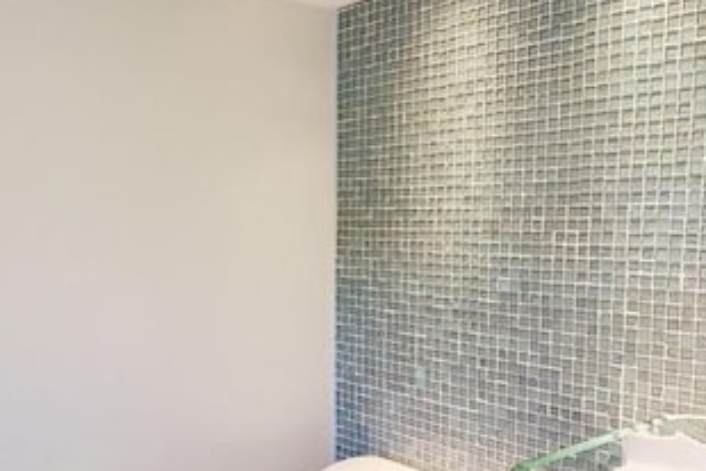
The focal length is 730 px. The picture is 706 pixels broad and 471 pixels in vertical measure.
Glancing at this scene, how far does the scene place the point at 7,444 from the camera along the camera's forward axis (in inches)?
48.5

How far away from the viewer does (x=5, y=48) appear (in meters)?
1.23

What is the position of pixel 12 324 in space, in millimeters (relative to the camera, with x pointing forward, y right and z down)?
(1235, -596, 155)

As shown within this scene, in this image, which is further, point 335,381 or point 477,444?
point 335,381

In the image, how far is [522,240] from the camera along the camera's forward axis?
1.38 meters

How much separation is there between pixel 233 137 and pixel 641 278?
2.70 feet

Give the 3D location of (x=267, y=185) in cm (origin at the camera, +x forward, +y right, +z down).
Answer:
(159, -19, -10)

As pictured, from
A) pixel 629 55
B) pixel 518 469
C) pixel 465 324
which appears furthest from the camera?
pixel 465 324

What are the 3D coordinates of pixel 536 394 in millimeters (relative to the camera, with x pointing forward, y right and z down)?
(1361, 336, 297)

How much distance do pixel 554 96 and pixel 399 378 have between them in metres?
0.66

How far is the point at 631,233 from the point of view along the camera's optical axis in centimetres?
124

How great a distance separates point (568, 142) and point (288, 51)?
64cm

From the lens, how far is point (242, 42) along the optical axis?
1.54 m

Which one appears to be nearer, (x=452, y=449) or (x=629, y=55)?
(x=629, y=55)

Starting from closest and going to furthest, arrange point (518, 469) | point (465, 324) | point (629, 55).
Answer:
point (518, 469) → point (629, 55) → point (465, 324)

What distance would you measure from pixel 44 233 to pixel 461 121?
0.81 metres

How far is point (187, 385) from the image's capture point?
1.46 m

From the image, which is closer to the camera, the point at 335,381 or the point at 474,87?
the point at 474,87

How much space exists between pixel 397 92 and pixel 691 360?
788 mm

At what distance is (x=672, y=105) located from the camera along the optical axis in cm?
120

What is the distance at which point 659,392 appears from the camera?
1205 mm

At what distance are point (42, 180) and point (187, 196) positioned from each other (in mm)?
288

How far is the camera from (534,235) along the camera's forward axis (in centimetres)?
137
